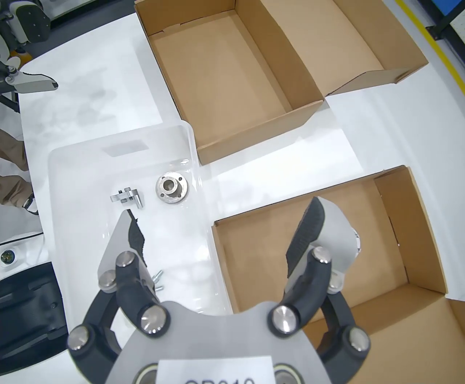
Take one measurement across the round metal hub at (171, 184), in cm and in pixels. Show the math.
True size ≈ 5.4 cm
Endpoints: (171, 172), (171, 203)
Size in the image = 203 - 172 = 31 px
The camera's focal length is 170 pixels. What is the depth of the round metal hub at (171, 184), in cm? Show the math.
Distance = focal length × true size / size in the image = 170 × 5.4 / 31 = 29.6 cm
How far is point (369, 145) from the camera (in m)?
0.942
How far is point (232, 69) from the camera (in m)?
0.347
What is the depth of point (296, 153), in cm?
32.3
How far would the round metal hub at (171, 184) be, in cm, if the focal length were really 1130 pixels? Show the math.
Distance = focal length × true size / size in the image = 1130 × 5.4 / 31 = 196.8 cm
